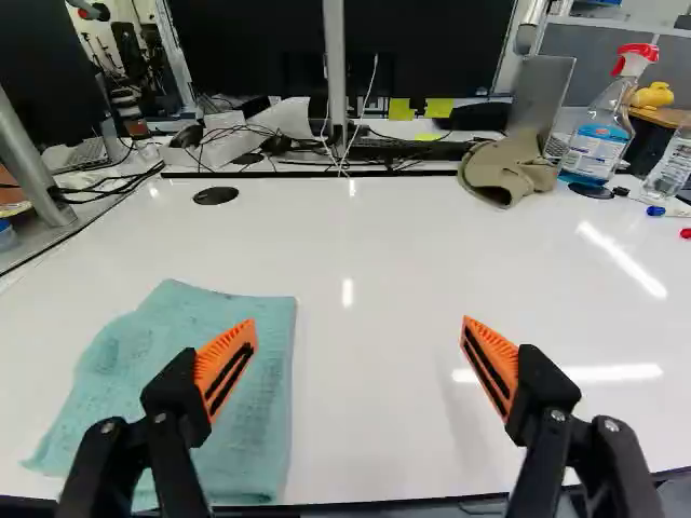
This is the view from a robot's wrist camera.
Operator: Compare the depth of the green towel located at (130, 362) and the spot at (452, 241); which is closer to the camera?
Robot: Going with the green towel located at (130, 362).
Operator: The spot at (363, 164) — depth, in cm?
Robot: Maybe 67.7 centimetres.
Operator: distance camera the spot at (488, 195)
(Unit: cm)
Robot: Roughly 53.3 centimetres from the viewpoint.
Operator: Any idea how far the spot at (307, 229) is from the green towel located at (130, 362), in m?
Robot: 0.287 metres
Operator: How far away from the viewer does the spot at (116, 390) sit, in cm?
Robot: Close to 19.9 centimetres.
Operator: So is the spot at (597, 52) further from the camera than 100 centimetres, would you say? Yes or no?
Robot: Yes
